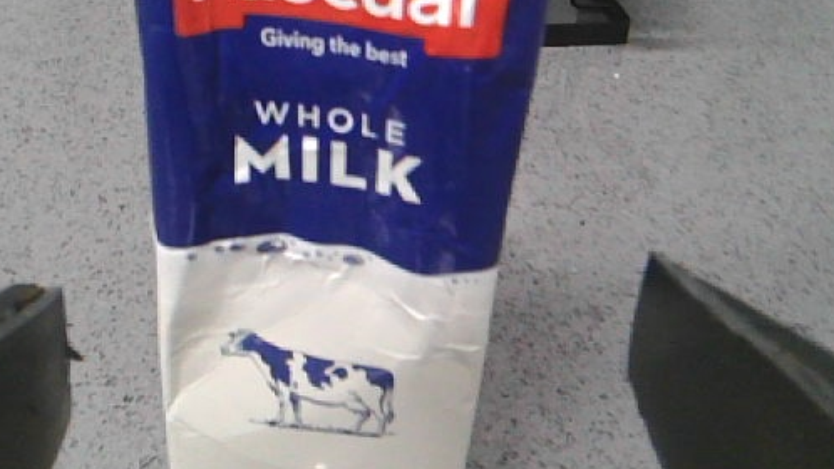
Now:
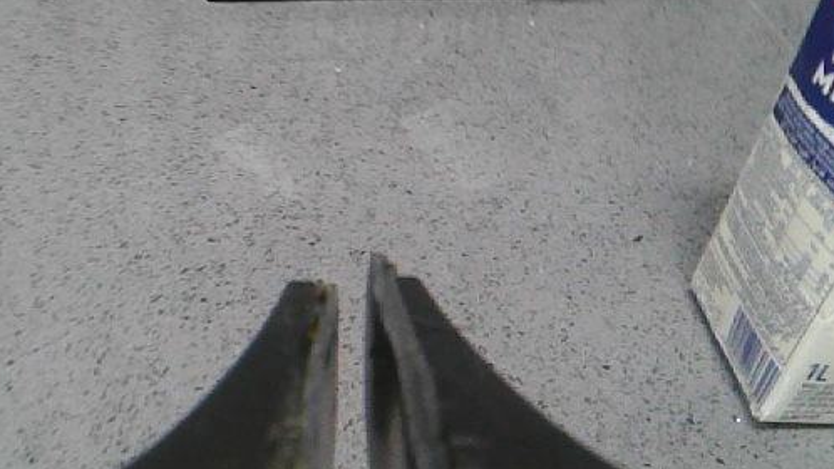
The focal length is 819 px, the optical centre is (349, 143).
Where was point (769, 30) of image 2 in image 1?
out of view
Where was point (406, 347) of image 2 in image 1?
on the gripper
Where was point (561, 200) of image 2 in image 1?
hidden
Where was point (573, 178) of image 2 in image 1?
hidden
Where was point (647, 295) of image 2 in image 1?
hidden
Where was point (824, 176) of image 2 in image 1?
out of view
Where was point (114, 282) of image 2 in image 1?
[95, 434]
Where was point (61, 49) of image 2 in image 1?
[57, 119]
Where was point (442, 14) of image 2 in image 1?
hidden
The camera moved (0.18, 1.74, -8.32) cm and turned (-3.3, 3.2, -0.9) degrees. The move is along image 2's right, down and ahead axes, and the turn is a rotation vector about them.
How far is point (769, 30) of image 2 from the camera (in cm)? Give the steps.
Match in image 1: out of view, so can't triangulate
Estimated depth ≈ 54.5 cm
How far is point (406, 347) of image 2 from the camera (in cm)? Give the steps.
Match in image 1: it moves with the camera, so can't triangulate
Estimated depth ≈ 9.4 cm
